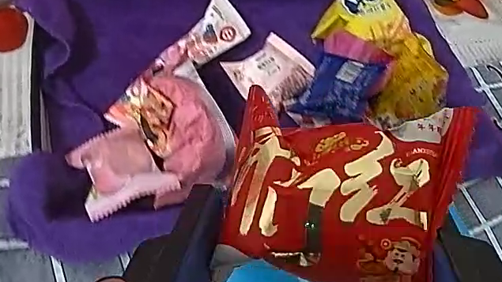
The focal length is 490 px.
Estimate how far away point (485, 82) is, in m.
0.45
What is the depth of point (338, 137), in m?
0.11
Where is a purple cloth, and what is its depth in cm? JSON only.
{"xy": [100, 32], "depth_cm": 35.6}
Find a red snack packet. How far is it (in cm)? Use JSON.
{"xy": [346, 207], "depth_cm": 9.7}
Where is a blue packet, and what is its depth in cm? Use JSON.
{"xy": [342, 82], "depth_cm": 34.5}
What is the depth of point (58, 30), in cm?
30.9
